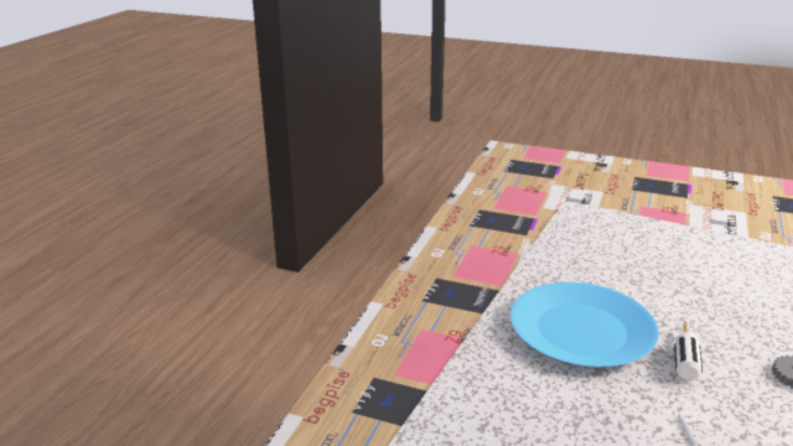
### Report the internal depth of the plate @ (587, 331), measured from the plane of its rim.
~1.1 cm

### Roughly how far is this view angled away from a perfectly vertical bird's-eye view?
~62 degrees

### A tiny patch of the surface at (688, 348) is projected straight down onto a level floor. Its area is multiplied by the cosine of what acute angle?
~8 degrees

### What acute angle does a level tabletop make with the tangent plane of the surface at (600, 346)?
~0 degrees

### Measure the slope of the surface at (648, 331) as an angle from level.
~22 degrees

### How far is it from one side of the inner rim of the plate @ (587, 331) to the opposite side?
~14.7 cm

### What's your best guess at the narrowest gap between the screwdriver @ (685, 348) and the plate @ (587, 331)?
~1.6 cm

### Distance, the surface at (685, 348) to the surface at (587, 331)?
~10.0 cm

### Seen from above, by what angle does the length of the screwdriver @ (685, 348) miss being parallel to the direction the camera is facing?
~17 degrees

